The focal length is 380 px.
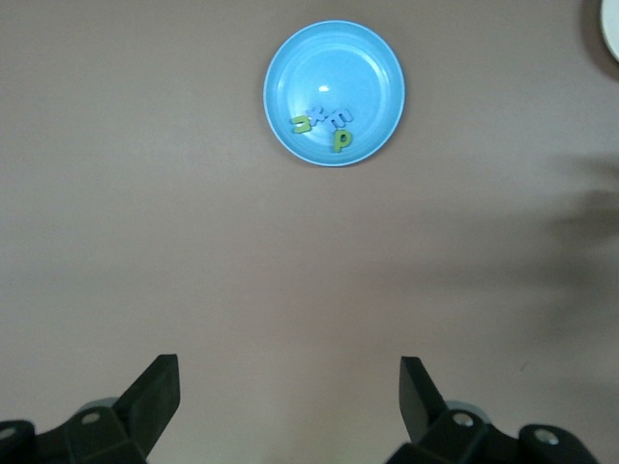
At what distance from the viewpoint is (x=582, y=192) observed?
0.556 metres

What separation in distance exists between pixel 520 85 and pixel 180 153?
0.516m

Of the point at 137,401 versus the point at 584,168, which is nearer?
the point at 137,401

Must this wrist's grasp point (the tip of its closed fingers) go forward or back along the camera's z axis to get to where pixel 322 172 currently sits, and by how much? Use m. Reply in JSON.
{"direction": "forward", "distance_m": 0.410}

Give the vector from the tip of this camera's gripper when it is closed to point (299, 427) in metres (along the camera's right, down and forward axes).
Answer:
(-0.013, 0.273, 0.487)

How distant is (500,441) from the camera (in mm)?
102

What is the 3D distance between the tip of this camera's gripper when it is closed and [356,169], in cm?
44.5

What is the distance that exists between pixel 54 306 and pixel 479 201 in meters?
0.723

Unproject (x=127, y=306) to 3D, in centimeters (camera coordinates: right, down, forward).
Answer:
(-31.5, 12.0, 63.3)

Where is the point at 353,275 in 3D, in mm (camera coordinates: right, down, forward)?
(65, 64, 599)

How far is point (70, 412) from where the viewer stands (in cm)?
67.5

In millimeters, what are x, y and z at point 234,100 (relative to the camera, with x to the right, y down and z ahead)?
(-118, -206, 565)

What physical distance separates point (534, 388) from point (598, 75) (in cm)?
48.7

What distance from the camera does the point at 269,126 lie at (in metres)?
0.568

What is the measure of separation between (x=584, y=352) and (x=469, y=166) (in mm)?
356

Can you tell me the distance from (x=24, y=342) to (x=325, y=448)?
22.13 inches

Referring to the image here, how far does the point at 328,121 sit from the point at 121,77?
32.5 cm

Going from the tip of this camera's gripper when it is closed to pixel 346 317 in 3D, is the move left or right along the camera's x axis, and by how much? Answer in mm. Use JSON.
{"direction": "right", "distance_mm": 66}

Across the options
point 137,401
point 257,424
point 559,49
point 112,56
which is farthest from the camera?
point 257,424

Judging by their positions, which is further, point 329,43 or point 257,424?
point 257,424

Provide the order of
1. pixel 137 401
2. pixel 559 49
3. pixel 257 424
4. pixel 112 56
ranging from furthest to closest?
pixel 257 424, pixel 112 56, pixel 559 49, pixel 137 401

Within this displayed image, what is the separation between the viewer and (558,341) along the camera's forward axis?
0.597m

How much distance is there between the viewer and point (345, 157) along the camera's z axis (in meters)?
0.551

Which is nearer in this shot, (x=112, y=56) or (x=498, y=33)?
(x=498, y=33)

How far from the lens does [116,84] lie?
571mm

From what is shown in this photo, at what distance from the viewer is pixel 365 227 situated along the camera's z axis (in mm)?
585

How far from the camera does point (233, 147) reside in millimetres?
576
